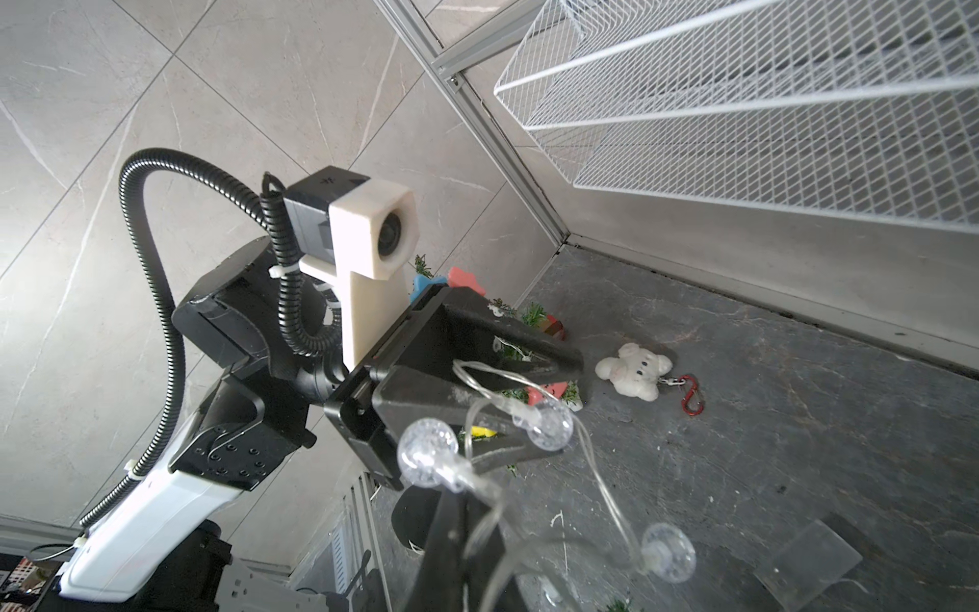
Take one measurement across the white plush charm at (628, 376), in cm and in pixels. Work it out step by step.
Physical size ~ 7.0 cm
Edge pixels: (620, 394), (642, 348)
Size in the image = sqrt((642 - 620)**2 + (394 - 348)**2) = 51 px
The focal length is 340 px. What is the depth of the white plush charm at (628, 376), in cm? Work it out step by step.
Distance from the camera = focal length * physical size / size in the image = 340 * 7.0 / 51 = 46.7 cm
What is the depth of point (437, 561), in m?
0.067
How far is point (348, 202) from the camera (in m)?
0.126
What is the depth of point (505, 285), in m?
0.823
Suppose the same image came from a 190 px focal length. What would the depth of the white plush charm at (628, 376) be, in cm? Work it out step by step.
Distance from the camera = focal length * physical size / size in the image = 190 * 7.0 / 51 = 26.1 cm
